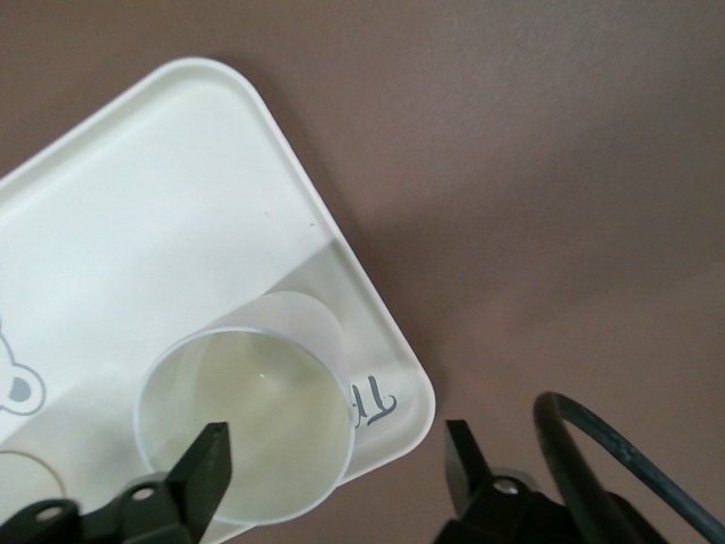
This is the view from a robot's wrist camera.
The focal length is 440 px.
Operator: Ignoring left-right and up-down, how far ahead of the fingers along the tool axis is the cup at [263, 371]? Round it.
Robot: Approx. 7 cm.
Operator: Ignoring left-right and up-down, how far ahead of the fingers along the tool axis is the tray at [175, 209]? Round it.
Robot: Approx. 6 cm.
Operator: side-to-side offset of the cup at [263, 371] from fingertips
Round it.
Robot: Looks like 4 cm left.
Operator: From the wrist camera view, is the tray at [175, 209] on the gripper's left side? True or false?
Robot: True.
